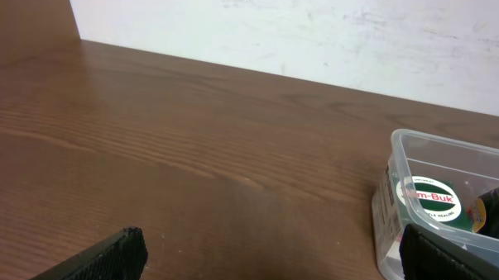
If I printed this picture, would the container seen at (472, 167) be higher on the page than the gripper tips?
Yes.
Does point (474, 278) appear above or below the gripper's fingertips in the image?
Below.
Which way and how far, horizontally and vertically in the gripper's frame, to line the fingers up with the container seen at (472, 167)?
22.6 cm right, then 7.9 cm down.
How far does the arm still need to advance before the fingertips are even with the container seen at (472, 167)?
18.1 cm.
